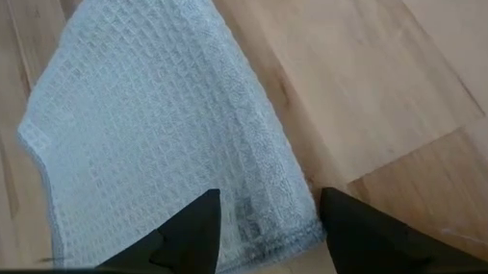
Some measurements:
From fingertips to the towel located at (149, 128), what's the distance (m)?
0.079
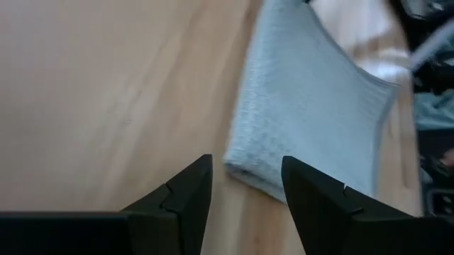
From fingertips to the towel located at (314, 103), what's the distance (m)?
0.121
